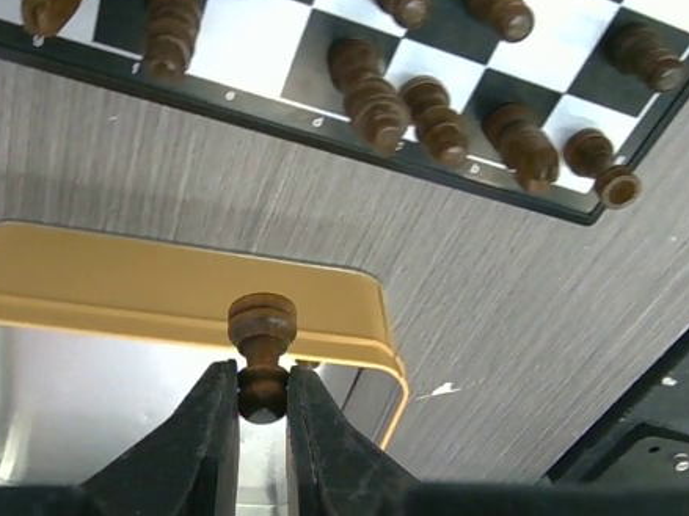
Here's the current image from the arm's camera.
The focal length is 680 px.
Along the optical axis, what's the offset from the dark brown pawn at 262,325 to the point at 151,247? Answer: It's 13 cm deeper.
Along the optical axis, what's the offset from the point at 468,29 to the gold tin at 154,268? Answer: It's 4 cm deeper.
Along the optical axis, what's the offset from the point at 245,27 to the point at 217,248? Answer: It's 7 cm deeper.
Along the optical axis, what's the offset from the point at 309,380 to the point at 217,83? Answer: It's 10 cm deeper.
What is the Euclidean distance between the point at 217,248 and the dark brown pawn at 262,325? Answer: Approximately 15 cm.
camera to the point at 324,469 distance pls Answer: Depth: 8 cm.
